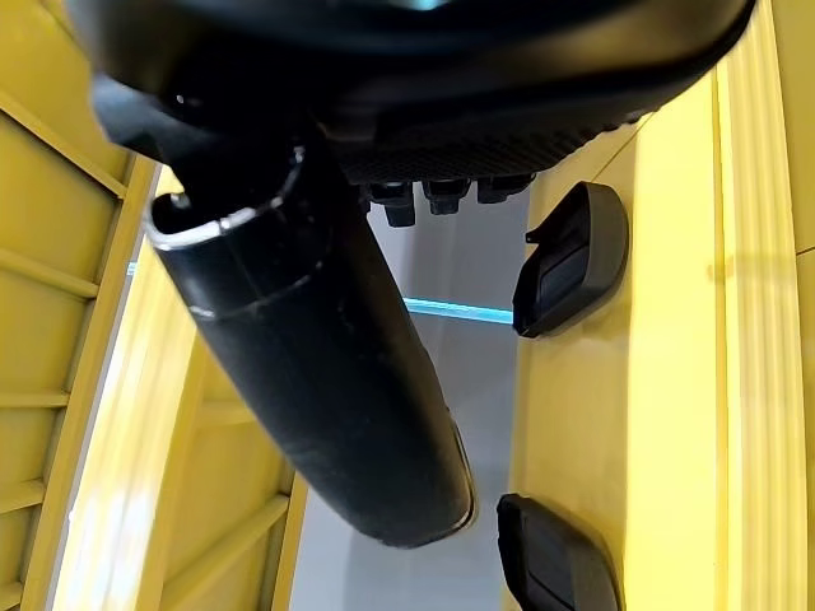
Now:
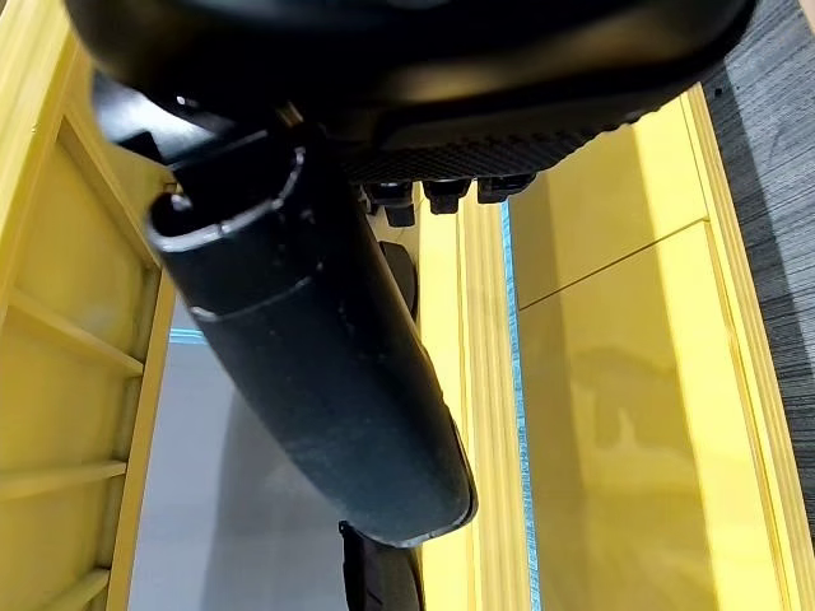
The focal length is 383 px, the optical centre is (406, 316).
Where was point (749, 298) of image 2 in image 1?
out of view
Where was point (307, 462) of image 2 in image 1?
on the gripper
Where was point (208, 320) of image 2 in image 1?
on the gripper
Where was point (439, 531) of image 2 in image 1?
on the gripper
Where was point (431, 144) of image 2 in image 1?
on the gripper
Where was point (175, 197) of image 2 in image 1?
on the gripper
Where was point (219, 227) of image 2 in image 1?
on the gripper
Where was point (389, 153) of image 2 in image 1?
on the gripper
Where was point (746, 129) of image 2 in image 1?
out of view
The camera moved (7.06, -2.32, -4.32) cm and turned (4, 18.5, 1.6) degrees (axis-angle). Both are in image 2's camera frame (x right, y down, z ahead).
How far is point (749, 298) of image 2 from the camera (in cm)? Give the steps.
Match in image 1: out of view, so can't triangulate
Depth ~ 50.2 cm
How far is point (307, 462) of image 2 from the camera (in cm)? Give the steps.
Match in image 1: it moves with the camera, so can't triangulate
Depth ~ 7.5 cm
